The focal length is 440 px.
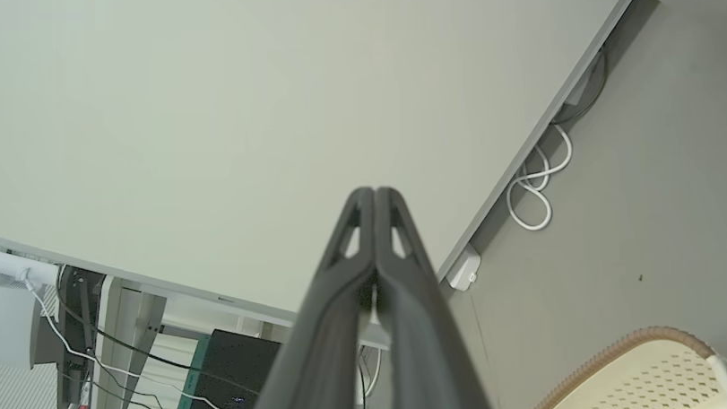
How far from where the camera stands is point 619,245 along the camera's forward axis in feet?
2.05

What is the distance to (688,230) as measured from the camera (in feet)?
1.74

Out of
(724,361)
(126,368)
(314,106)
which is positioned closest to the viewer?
(724,361)

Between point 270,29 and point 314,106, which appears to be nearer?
point 270,29

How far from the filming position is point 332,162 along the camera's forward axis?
31.45 inches

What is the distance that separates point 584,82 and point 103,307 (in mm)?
1159

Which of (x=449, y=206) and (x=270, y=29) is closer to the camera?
(x=270, y=29)

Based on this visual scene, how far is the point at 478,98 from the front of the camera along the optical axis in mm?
733

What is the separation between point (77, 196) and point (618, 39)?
1.02m

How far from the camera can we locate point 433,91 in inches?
28.44

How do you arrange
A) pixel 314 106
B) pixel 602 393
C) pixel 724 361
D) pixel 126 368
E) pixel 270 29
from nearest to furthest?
1. pixel 724 361
2. pixel 602 393
3. pixel 270 29
4. pixel 314 106
5. pixel 126 368

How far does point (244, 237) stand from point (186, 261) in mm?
142

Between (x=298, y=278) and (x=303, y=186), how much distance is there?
0.796ft

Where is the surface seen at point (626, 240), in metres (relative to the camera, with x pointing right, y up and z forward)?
(0.379, -0.053, 0.618)

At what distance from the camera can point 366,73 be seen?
701 millimetres

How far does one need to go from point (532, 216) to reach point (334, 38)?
497 mm

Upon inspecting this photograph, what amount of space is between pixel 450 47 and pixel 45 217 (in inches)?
31.95

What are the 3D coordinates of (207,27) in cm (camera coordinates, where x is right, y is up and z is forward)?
(-23.6, 26.7, 65.0)

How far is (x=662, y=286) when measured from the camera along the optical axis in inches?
21.49

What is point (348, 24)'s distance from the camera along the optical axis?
25.71 inches

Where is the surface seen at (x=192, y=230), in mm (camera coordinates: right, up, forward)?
(-337, -49, 877)

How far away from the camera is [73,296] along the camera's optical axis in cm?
104.5

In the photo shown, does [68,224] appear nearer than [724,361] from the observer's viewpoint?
No
